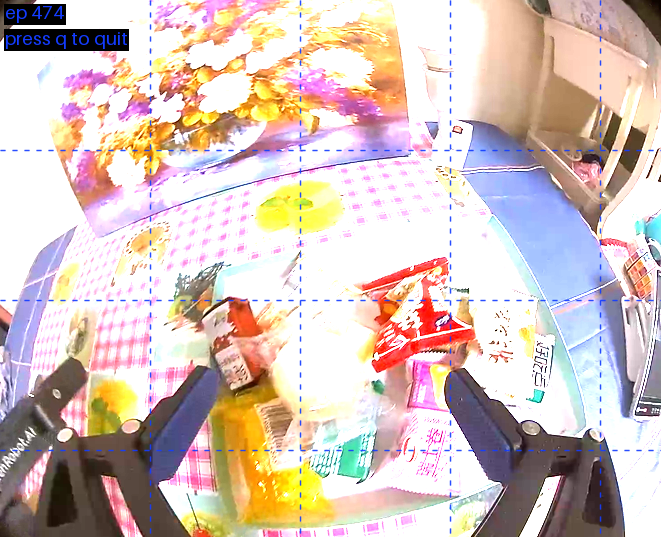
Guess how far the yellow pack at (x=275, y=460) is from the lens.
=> Approx. 13.9 cm.
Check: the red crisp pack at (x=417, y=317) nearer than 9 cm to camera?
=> No.
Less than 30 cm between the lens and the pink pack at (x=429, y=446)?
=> Yes.
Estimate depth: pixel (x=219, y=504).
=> Approx. 15.3 cm.
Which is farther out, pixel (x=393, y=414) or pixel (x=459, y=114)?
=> Pixel (x=459, y=114).
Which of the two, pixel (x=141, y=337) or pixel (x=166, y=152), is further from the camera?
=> Pixel (x=166, y=152).
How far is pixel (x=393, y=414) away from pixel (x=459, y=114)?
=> Approx. 53.7 cm.
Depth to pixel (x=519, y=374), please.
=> Approx. 14.7 cm.
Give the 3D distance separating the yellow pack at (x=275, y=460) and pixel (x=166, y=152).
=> Approx. 41.7 cm.
